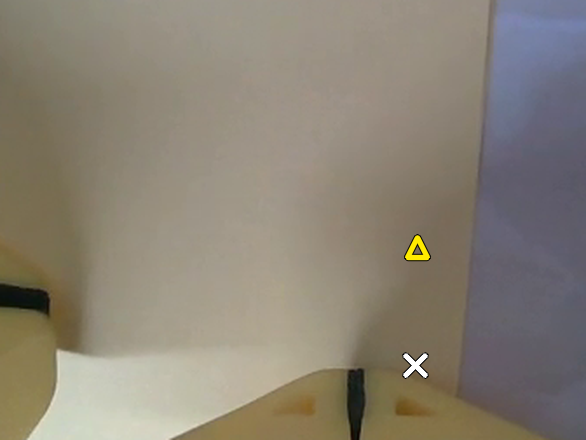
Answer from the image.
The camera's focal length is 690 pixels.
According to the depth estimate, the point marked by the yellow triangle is 87 mm from the camera.
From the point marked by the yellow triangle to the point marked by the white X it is 16 mm.
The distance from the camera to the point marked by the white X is 92 mm.
